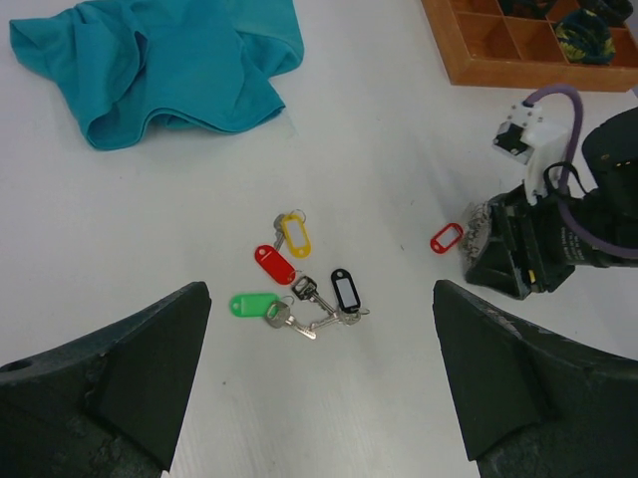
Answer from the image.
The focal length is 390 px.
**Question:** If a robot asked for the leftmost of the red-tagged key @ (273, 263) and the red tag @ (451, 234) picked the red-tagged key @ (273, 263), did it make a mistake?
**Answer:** no

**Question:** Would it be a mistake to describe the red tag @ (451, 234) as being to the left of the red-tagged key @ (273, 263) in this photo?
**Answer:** yes

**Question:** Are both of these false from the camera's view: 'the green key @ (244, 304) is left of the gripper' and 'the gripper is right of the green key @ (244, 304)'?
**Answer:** no

